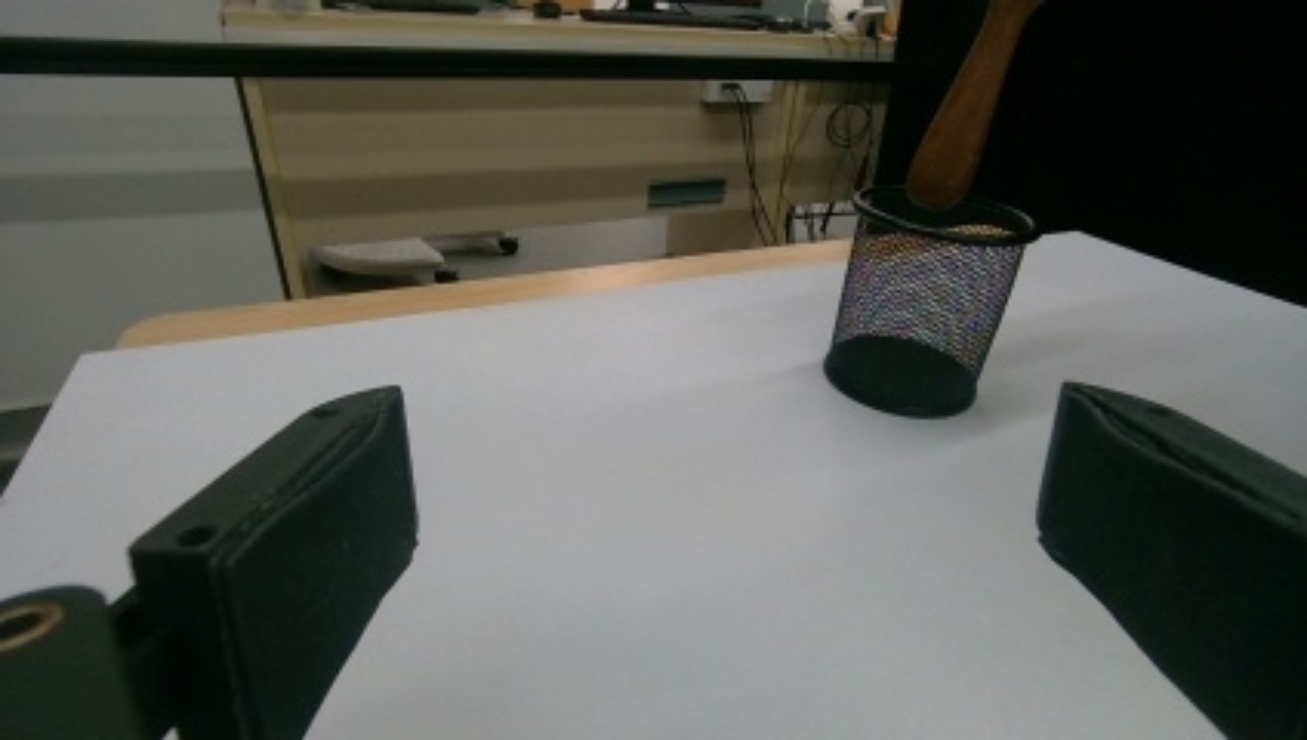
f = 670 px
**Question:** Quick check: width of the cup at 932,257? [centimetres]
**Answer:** Roughly 7.5 centimetres

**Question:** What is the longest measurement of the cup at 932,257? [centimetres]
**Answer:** Roughly 11.0 centimetres

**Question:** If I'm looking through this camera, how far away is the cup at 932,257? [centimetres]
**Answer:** Roughly 30.6 centimetres

